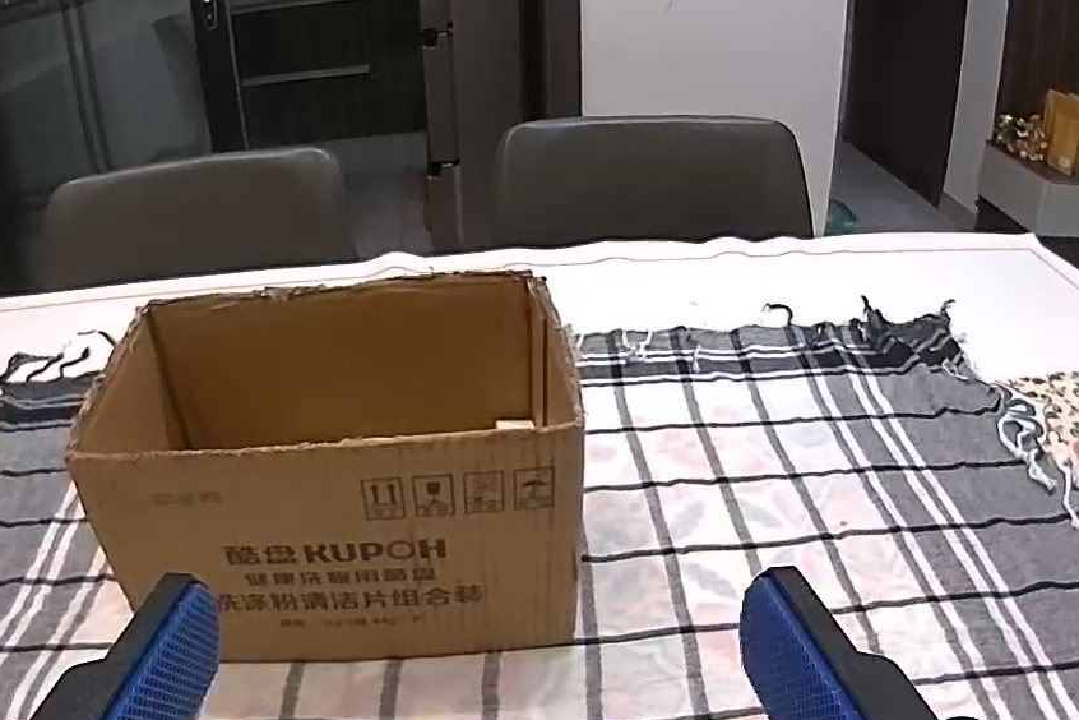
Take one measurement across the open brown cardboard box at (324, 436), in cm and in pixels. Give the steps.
True size ≈ 20.8 cm
Opposite edges: (310, 285), (346, 661)
Size in pixels = sqrt((346 - 310)^2 + (661 - 285)^2) = 378 px
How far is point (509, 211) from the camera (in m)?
0.857
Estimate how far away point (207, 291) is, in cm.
79.2
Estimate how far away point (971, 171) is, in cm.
252.6
